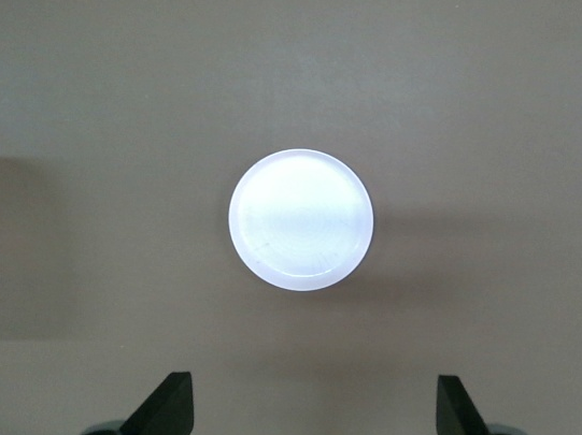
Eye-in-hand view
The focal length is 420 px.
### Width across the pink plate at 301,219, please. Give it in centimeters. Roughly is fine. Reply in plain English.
19 cm or so.

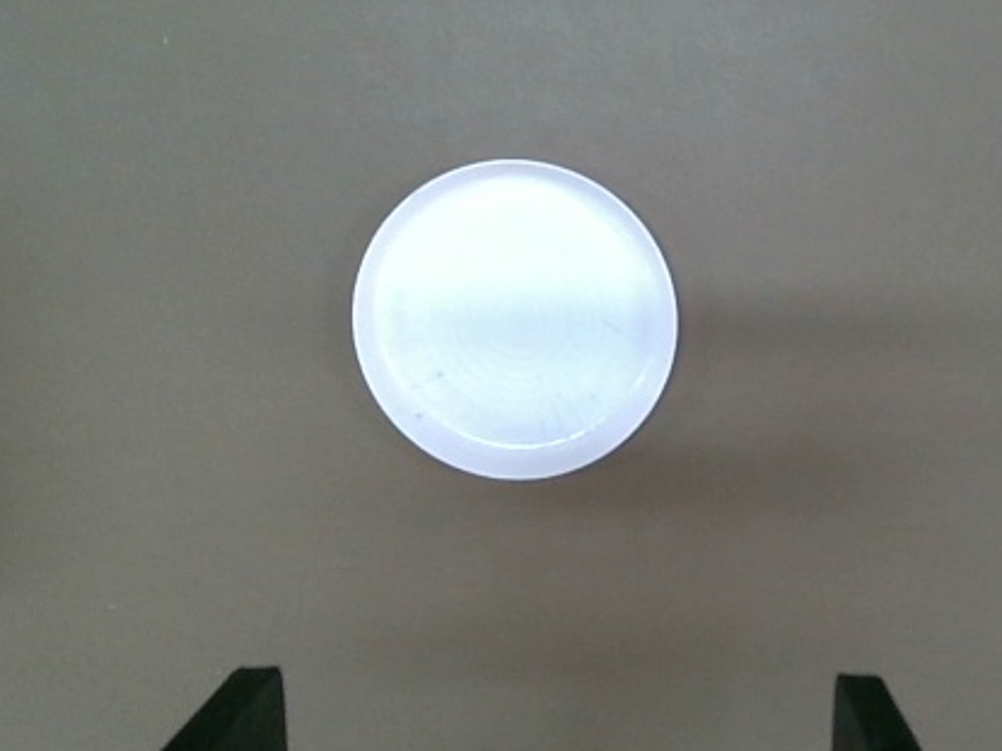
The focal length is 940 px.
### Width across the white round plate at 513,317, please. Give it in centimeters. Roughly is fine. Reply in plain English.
19 cm or so.

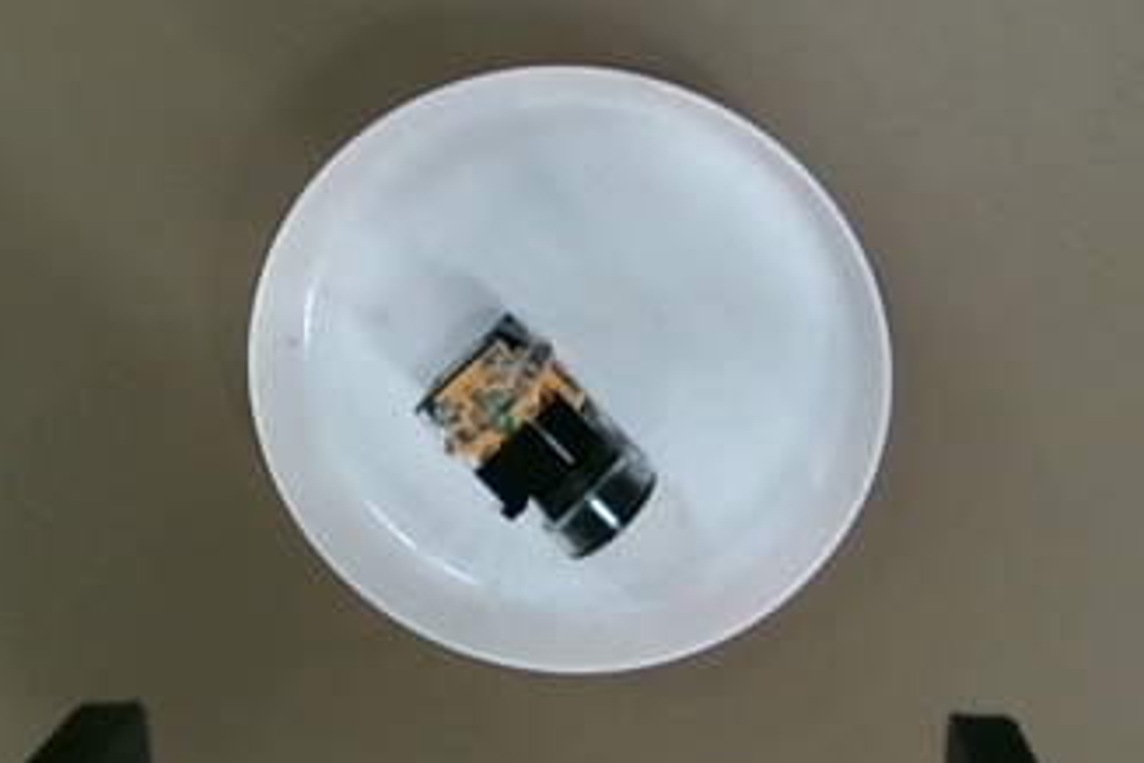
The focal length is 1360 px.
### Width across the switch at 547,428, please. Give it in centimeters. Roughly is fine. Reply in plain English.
4 cm or so.

